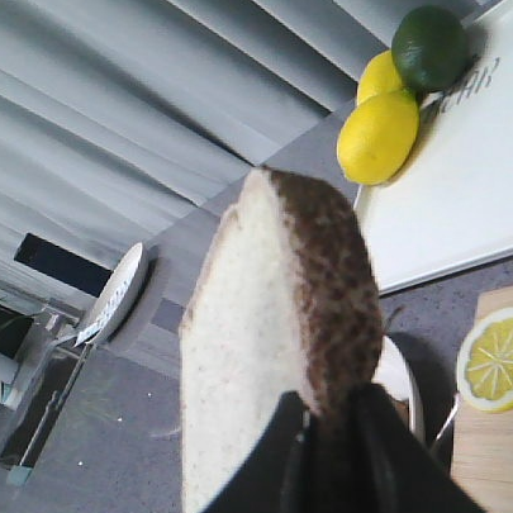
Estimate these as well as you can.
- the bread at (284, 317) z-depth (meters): 0.120
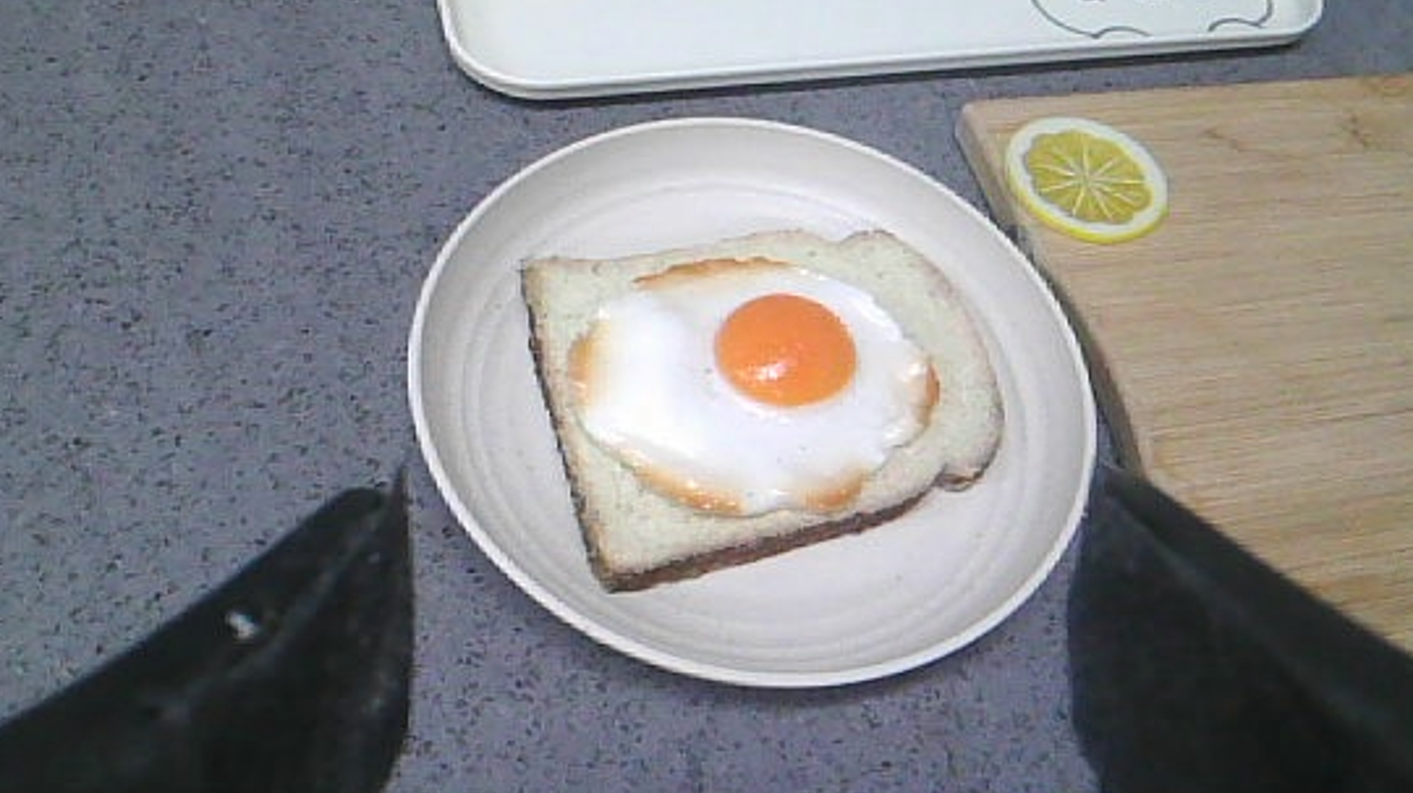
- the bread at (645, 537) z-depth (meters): 0.338
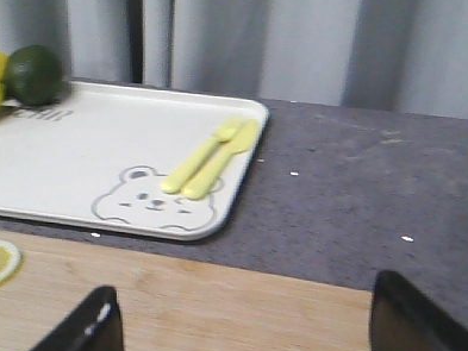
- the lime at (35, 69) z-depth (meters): 0.668
